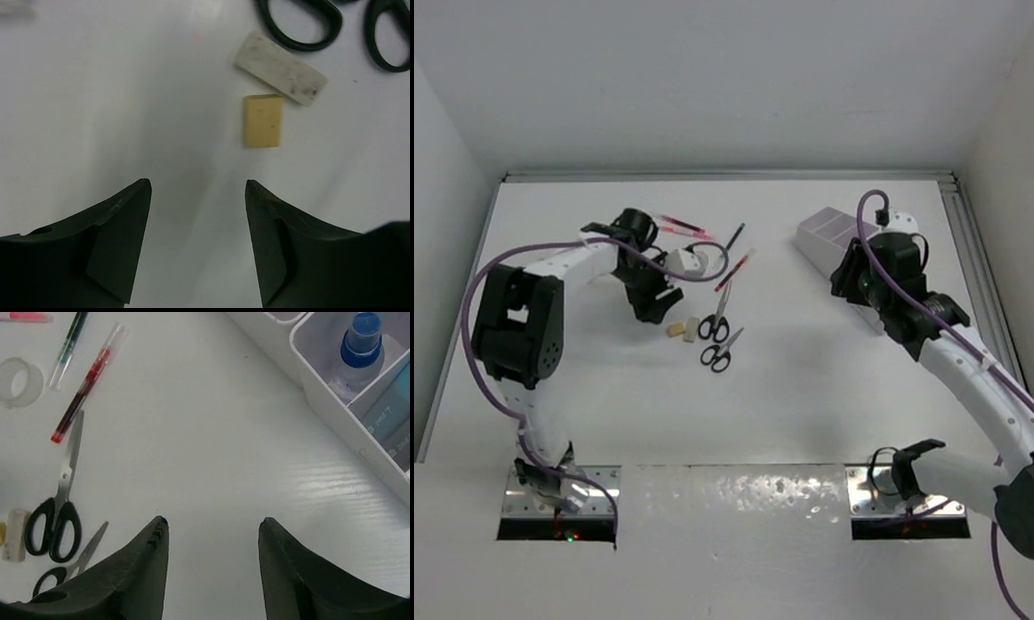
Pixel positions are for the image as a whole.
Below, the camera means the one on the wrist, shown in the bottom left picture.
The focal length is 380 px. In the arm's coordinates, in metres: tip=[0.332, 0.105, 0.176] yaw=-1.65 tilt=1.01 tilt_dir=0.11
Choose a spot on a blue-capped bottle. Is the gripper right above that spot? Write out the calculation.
Blue-capped bottle: pixel (358, 349)
Spot straight below the gripper: (279, 522)
Gap right in the image ~ 0.064 m
Gap up in the image ~ 0.097 m
Image right, in the arm's axes = (cos(yaw), sin(yaw)) = (cos(-1.65), sin(-1.65)) = (-0.079, -0.997)
Image up, in the arm's axes = (-sin(yaw), cos(yaw)) = (0.997, -0.079)
Move = gap right * image right + gap up * image up = 0.064 * (-0.079, -0.997) + 0.097 * (0.997, -0.079) = (0.092, -0.071) m
Target = tip + move = (0.332, 0.105) + (0.092, -0.071) = (0.424, 0.034) m
Length of the move = sqrt(0.092**2 + (-0.071)**2) = 0.116 m
Lined up (within 0.02 m)? 0.116 >= 0.02, so no
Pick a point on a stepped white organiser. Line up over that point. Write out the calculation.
Stepped white organiser: pixel (329, 396)
Spot straight below the gripper: (279, 522)
Gap right in the image ~ 0.047 m
Gap up in the image ~ 0.073 m
Image right, in the arm's axes = (cos(yaw), sin(yaw)) = (cos(-1.65), sin(-1.65)) = (-0.079, -0.997)
Image up, in the arm's axes = (-sin(yaw), cos(yaw)) = (0.997, -0.079)
Move = gap right * image right + gap up * image up = 0.047 * (-0.079, -0.997) + 0.073 * (0.997, -0.079) = (0.069, -0.053) m
Target = tip + move = (0.332, 0.105) + (0.069, -0.053) = (0.401, 0.052) m
Length of the move = sqrt(0.069**2 + (-0.053)**2) = 0.087 m
Lined up before the move (within 0.02 m)? 0.087 >= 0.02, so no
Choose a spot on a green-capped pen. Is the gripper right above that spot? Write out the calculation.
Green-capped pen: pixel (80, 324)
Spot straight below the gripper: (279, 522)
Gap right in the image ~ -0.203 m
Gap up in the image ~ 0.211 m
Image right, in the arm's axes = (cos(yaw), sin(yaw)) = (cos(-1.65), sin(-1.65)) = (-0.079, -0.997)
Image up, in the arm's axes = (-sin(yaw), cos(yaw)) = (0.997, -0.079)
Move = gap right * image right + gap up * image up = -0.203 * (-0.079, -0.997) + 0.211 * (0.997, -0.079) = (0.226, 0.186) m
Target = tip + move = (0.332, 0.105) + (0.226, 0.186) = (0.558, 0.291) m
Length of the move = sqrt(0.226**2 + 0.186**2) = 0.293 m
Lined up (within 0.02 m)? 0.293 >= 0.02, so no
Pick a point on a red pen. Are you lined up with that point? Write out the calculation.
Red pen: pixel (86, 382)
Spot straight below the gripper: (279, 522)
Gap right in the image ~ -0.193 m
Gap up in the image ~ 0.144 m
Image right, in the arm's axes = (cos(yaw), sin(yaw)) = (cos(-1.65), sin(-1.65)) = (-0.079, -0.997)
Image up, in the arm's axes = (-sin(yaw), cos(yaw)) = (0.997, -0.079)
Move = gap right * image right + gap up * image up = -0.193 * (-0.079, -0.997) + 0.144 * (0.997, -0.079) = (0.159, 0.181) m
Target = tip + move = (0.332, 0.105) + (0.159, 0.181) = (0.491, 0.286) m
Length of the move = sqrt(0.159**2 + 0.181**2) = 0.241 m
Lined up (within 0.02 m)? 0.241 >= 0.02, so no
